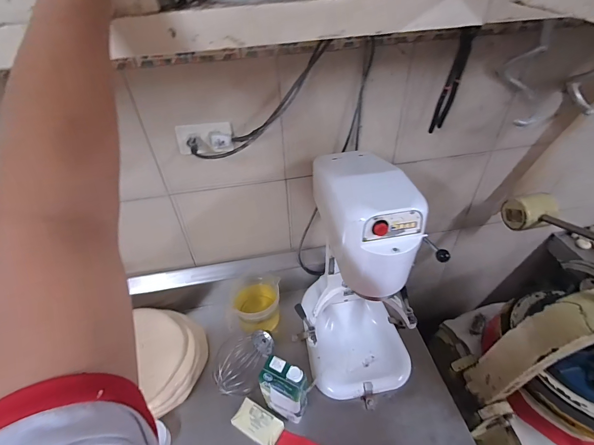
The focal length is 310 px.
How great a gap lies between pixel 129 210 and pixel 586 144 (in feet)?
5.112

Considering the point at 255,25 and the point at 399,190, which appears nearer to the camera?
the point at 255,25

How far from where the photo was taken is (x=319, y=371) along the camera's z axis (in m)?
0.844

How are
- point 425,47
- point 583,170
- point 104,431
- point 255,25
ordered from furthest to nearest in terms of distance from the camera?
point 583,170, point 425,47, point 255,25, point 104,431

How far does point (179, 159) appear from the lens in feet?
2.409

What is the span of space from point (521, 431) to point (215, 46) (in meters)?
1.072

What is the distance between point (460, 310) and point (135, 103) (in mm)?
1385

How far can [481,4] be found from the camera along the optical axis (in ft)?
1.330

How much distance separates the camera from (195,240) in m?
0.905

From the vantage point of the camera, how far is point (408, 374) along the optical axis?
83.3 cm

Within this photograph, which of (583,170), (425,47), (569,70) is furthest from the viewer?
(583,170)

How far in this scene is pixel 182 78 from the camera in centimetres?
62.9

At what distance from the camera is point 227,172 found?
2.593 ft

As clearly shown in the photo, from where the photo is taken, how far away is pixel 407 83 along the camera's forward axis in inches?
28.42

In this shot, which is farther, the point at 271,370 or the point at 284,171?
the point at 284,171

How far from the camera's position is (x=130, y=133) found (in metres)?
0.649

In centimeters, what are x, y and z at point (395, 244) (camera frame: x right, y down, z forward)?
(16.0, 3.7, 50.9)

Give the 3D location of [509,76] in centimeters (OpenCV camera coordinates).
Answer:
(50.0, -34.5, 74.0)

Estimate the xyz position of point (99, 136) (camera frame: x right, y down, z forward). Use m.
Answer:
(-0.165, -0.072, 0.263)

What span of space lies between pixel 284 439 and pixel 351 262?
1.507ft

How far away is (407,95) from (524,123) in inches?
11.03

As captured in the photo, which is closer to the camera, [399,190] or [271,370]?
[399,190]

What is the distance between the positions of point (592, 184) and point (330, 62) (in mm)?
1221
